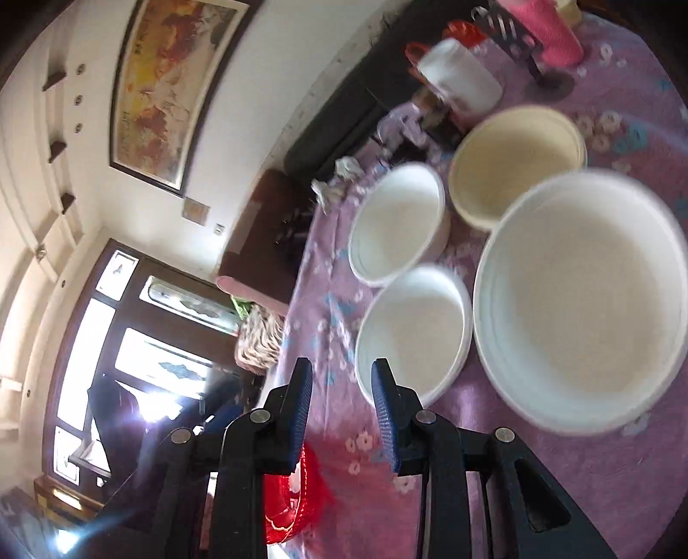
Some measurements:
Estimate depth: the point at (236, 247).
Maybe 143.9cm.
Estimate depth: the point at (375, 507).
Maybe 19.0cm.
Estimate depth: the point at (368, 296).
Maybe 37.2cm.
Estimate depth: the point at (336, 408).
Maybe 32.3cm.
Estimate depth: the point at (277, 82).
Maybe 131.8cm.
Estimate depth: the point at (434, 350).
Maybe 22.7cm.
